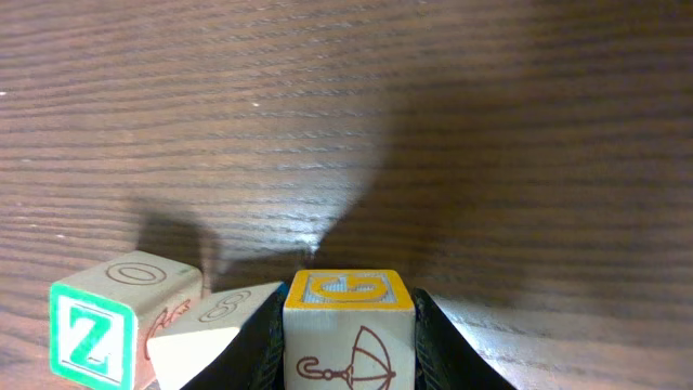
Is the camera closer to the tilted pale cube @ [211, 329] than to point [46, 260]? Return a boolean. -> True
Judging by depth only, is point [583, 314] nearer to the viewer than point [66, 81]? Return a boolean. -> True
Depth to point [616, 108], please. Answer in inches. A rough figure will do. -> 3
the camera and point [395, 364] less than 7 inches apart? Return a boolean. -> True
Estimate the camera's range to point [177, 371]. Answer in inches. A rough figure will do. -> 4
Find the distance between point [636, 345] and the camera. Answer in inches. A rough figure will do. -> 4
